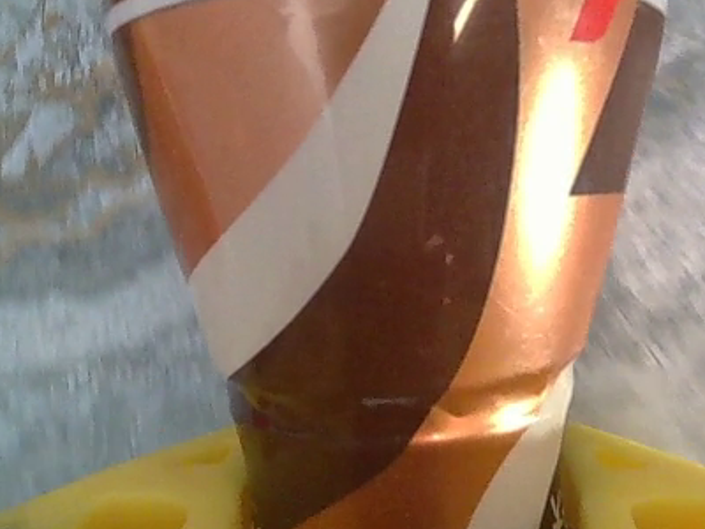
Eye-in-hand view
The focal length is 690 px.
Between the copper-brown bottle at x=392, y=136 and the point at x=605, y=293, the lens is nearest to the copper-brown bottle at x=392, y=136.
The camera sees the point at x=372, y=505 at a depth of 0.062 m.
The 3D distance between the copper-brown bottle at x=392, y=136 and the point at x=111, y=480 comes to 0.049 m.
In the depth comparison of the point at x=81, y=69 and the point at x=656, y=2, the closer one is the point at x=656, y=2.
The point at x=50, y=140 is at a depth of 0.125 m.
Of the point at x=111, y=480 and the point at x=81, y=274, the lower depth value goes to the point at x=111, y=480.
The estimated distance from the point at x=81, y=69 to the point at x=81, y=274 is 0.037 m.
